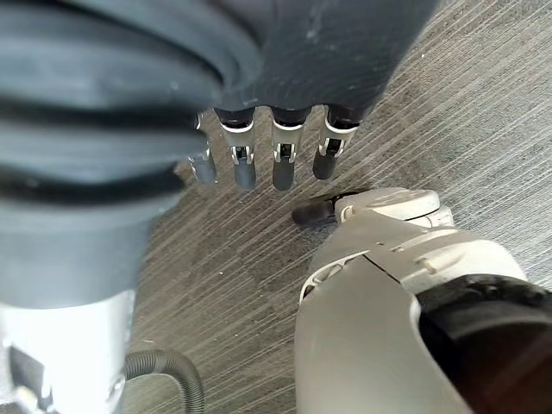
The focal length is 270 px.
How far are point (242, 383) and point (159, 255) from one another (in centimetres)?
41.0

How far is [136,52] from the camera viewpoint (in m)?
0.043

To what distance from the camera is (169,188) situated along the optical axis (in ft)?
0.206

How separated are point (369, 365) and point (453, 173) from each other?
0.558 m

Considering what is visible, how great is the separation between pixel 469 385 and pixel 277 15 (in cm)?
13.7

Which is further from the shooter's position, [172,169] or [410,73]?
[410,73]

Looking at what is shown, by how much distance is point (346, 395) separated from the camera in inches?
4.74

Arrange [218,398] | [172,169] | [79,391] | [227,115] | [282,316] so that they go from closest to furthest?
[172,169] → [79,391] → [227,115] → [282,316] → [218,398]

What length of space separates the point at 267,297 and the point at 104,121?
673mm

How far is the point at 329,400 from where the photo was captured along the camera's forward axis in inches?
4.99

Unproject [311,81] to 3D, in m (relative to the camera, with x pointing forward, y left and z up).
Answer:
(0.080, -0.014, 0.040)

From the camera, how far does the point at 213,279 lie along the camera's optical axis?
0.712 meters

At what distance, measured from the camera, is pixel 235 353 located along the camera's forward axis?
0.727 meters

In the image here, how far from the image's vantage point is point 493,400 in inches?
3.75

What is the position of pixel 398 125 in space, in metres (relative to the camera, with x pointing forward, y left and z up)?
(0.554, -0.274, 0.192)

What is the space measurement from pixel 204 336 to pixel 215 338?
0.030m

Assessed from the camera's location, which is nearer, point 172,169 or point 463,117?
point 172,169

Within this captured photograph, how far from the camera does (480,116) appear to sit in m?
0.515

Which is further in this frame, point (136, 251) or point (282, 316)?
point (282, 316)

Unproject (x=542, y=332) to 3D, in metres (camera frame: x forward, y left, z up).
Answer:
(0.103, -0.107, -0.043)

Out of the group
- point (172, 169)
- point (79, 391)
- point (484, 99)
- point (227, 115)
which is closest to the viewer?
point (172, 169)

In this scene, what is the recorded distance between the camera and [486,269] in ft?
0.533

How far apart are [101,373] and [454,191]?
2.104 feet
